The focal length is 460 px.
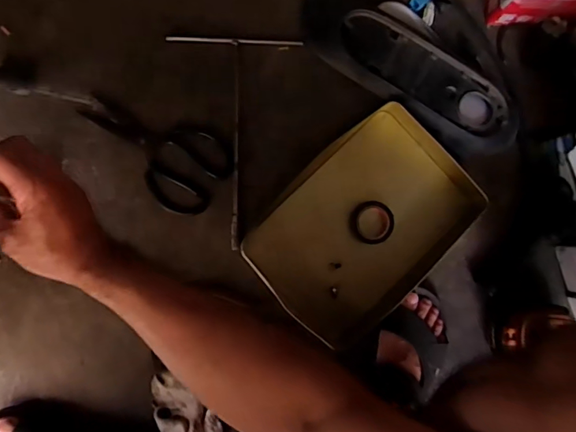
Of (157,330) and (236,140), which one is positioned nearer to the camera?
(157,330)

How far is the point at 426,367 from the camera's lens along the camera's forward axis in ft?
2.131

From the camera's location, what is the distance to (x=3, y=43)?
67.2cm

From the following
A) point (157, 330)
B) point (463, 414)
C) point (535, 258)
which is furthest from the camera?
point (535, 258)

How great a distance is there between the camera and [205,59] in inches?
26.56

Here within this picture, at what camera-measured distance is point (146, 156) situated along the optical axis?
67.4cm

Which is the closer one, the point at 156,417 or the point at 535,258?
the point at 156,417

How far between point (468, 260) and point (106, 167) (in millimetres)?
557

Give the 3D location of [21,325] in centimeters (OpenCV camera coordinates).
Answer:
(-36.6, 15.1, 65.4)

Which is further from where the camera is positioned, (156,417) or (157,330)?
(156,417)

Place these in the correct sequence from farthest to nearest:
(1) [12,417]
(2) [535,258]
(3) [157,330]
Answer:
1. (2) [535,258]
2. (1) [12,417]
3. (3) [157,330]

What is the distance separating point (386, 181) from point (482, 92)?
197 mm

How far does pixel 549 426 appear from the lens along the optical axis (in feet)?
0.845

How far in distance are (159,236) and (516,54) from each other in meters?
0.630

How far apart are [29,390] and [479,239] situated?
26.76 inches

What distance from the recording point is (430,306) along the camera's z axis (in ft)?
2.179

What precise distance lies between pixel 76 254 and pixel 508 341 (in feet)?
1.867

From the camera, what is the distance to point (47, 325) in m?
0.658

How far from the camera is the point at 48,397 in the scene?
656 mm

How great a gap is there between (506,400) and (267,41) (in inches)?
22.81

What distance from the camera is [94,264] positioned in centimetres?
40.4

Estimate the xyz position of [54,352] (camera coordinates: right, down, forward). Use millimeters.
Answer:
(-324, 189, 658)

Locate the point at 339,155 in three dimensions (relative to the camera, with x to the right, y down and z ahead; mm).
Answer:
(80, -93, 701)
